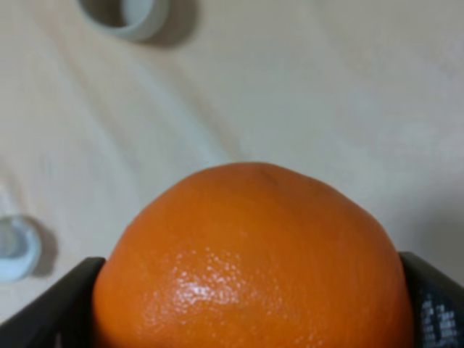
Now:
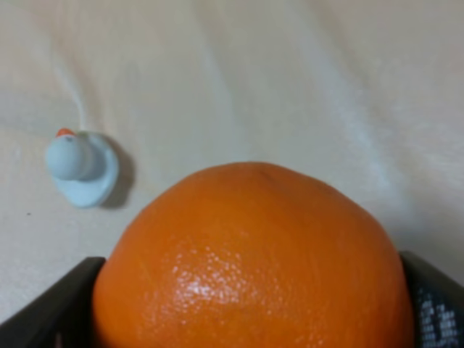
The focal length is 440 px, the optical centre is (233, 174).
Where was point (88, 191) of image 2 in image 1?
[16, 266]
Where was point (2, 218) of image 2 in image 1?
out of view
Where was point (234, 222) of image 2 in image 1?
moved
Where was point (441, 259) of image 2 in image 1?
hidden
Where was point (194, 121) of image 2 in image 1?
[102, 196]
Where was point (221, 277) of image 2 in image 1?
moved
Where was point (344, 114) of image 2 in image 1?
hidden
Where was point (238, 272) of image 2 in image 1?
moved
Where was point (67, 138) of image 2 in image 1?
out of view
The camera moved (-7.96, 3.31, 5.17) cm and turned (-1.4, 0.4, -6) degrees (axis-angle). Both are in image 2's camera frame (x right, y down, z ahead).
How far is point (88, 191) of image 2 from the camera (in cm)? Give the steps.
In image 1: (16, 266)
Lens distortion: small
Corrected for the turn = (16, 266) rotated by (1.4, -0.4, 6) degrees = (5, 232)
Shift in x = 5 - 88 = -83 px
Pixels from centre = 5 - 233 = -228 px
Depth = (focal length * move right - pixels from centre * move ahead) / shift = (440 * (-7.96) - (-228) * 5.17) / (-83) = (-3502.4 - (-1178.76)) / (-83) = -2323.64 / (-83) = 28.0 cm
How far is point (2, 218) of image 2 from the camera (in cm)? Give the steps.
In image 1: out of view, so can't triangulate
Depth by eye ~ 32.1 cm
